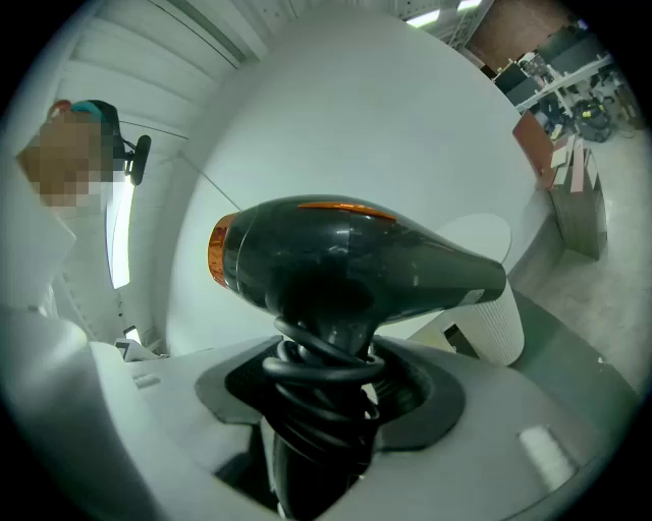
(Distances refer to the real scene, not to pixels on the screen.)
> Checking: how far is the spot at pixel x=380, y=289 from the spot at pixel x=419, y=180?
Approximately 88.1 centimeters.
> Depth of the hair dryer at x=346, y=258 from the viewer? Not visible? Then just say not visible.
Approximately 6.0 centimeters.
